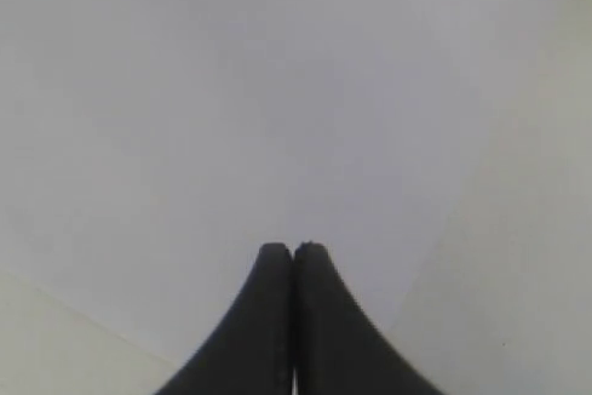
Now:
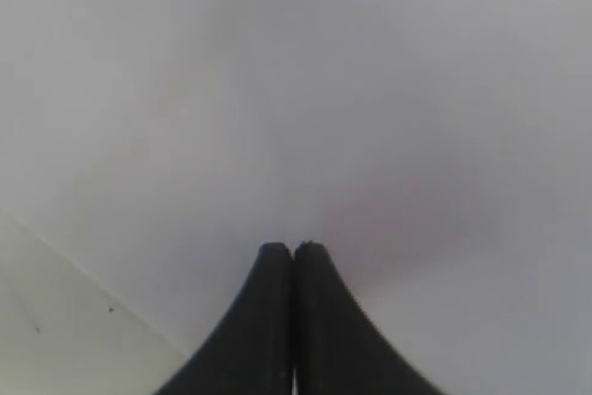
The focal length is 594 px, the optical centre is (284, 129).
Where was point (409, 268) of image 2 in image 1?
[188, 199]
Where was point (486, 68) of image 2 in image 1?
[225, 53]
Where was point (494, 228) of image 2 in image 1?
[250, 164]
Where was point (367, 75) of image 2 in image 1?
[135, 69]
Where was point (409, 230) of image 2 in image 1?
[184, 173]
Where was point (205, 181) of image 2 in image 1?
[20, 157]
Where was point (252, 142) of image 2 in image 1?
[53, 126]
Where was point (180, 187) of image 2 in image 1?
[2, 163]
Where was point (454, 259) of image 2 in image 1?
[222, 189]
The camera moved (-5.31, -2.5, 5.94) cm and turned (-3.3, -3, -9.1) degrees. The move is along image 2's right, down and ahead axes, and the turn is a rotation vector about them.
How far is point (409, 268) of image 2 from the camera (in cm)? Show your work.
Same point in image 1: (188, 199)
Lens distortion: small
Corrected for the turn = (188, 199) rotated by (3.3, 3, 9.1) degrees = (213, 151)
Disparity in x = 213 − 409 = -196 px
Pixels from centre = 213 − 284 = -71 px
Depth = (focal length × move right − pixels from centre × move ahead) ÷ disparity = (594 × (-5.31) − (-71) × 5.94) ÷ (-196) = (-3154.14 − (-421.74)) ÷ (-196) = -2732.4 ÷ (-196) = 13.9 cm
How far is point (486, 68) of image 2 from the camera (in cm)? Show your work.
Same point in image 1: (225, 53)
Lens distortion: small
Corrected for the turn = (225, 53) rotated by (3.3, 3, 9.1) degrees = (271, 12)
Disparity in x = 271 − 486 = -215 px
Pixels from centre = 271 − 284 = -13 px
Depth = (focal length × move right − pixels from centre × move ahead) ÷ disparity = (594 × (-5.31) − (-13) × 5.94) ÷ (-215) = (-3154.14 − (-77.22)) ÷ (-215) = -3076.92 ÷ (-215) = 14.3 cm
